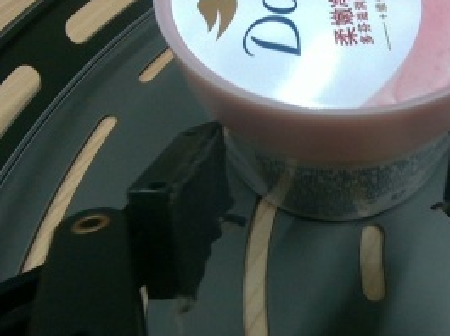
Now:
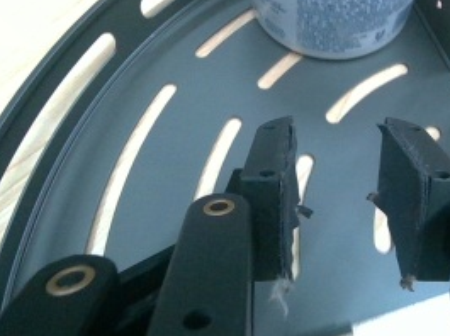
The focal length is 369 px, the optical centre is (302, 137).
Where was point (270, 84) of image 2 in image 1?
hidden
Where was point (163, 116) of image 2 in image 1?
[100, 154]
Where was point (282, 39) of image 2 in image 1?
hidden
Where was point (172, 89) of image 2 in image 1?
[111, 121]
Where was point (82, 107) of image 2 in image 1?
[2, 154]
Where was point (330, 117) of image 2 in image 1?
hidden
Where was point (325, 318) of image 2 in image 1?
out of view
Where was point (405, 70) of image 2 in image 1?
hidden
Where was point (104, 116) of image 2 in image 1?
[31, 162]
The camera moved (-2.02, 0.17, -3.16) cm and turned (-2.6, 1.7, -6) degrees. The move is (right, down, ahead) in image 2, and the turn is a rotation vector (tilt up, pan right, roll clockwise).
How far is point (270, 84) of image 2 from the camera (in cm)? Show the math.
Same point in image 1: hidden, so can't triangulate
Depth ≈ 19.2 cm
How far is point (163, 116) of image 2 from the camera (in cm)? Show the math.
Same point in image 1: (100, 154)
Lens distortion: small
Without the rotation = (100, 154) rotated by (2.6, -1.7, 6) degrees = (86, 115)
Disparity in x = 86 - 163 = -77 px
Pixels from centre = 86 - 302 = -216 px
Depth = (focal length * move right - pixels from centre * move ahead) / disparity = (369 * (-2.02) - (-216) * (-3.16)) / (-77) = (-745.38 - 682.56) / (-77) = -1427.94 / (-77) = 18.5 cm
